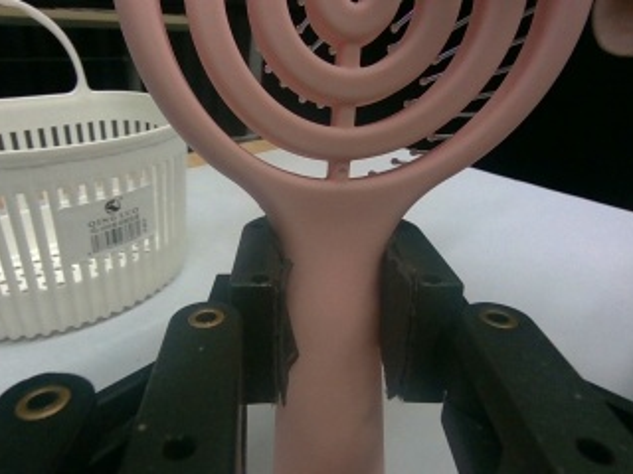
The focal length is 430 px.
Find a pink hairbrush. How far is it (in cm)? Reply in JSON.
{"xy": [335, 214], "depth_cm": 8.7}
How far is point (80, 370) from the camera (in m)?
0.20
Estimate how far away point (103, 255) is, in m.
0.22
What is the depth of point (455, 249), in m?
0.34
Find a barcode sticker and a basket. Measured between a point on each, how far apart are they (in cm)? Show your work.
Barcode sticker: pixel (103, 224), depth ≈ 20.8 cm
Basket: pixel (26, 186), depth ≈ 17.9 cm
Gap in the image plane ≈ 2.5 cm
Depth gap = 20.8 − 17.9 = 2.9 cm
Distance = √(gap in the image plane² + depth gap²) = √(2.5² + 2.9²) = 3.8 cm
